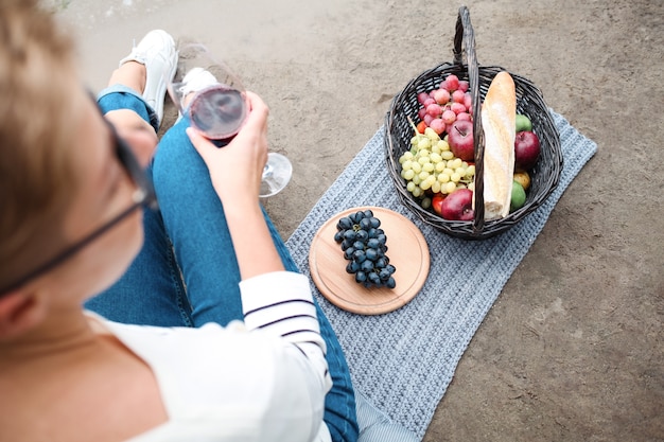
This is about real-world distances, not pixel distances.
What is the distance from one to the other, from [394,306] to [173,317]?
1.97 feet

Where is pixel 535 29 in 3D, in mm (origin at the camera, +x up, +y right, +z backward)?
(662, 700, -1807)

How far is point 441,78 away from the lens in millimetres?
1475

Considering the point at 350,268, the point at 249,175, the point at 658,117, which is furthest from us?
the point at 658,117

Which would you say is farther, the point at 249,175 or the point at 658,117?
the point at 658,117

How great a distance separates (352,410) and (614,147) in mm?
1188

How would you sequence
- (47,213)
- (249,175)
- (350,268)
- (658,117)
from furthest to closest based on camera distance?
1. (658,117)
2. (350,268)
3. (249,175)
4. (47,213)

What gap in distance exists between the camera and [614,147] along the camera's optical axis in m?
1.60

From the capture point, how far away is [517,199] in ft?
4.30

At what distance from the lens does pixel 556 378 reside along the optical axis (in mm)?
1350

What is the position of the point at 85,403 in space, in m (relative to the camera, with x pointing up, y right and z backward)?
(-0.19, -0.25, -0.53)

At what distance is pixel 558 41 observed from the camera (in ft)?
5.83

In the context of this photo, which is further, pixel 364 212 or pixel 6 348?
pixel 364 212

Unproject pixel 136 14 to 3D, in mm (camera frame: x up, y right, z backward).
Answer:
(777, -735, -1969)

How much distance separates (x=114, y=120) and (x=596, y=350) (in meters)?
1.35

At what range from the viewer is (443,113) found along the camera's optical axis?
1.40 meters

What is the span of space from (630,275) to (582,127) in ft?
1.59

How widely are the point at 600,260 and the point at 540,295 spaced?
20 centimetres

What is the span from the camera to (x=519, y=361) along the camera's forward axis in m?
1.37

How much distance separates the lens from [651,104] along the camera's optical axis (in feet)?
5.40

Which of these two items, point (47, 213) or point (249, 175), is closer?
point (47, 213)

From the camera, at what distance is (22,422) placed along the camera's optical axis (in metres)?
0.51

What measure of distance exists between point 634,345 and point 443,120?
0.77 meters
